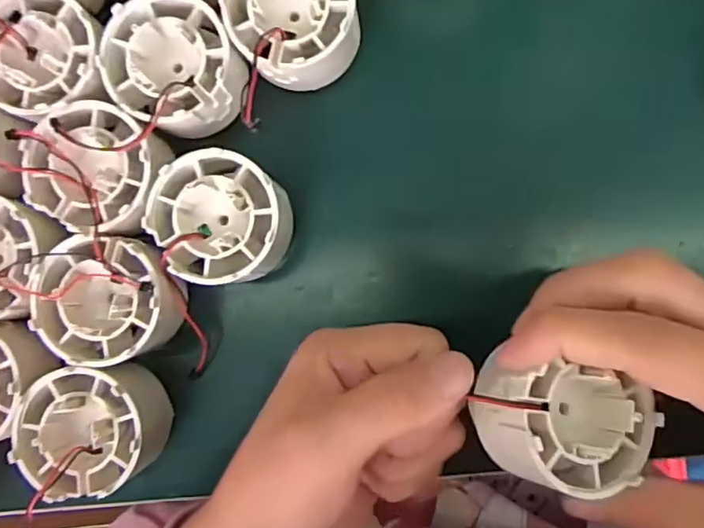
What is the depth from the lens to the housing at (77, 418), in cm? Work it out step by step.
Opposite edges: (10, 433), (170, 433)
True size across the view ≈ 6.6 cm
Size in the image = 170 − 10 = 160 px
Focal length ≈ 590 px
Distance from the camera = focal length × true size / size in the image = 590 × 6.6 / 160 = 24.3 cm
